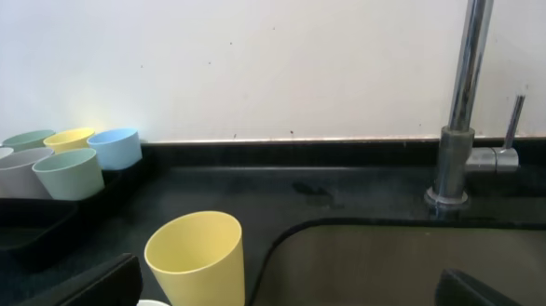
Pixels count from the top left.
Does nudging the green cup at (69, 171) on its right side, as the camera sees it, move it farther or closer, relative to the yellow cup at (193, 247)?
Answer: farther
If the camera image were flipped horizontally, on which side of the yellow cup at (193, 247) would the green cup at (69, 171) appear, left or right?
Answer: right
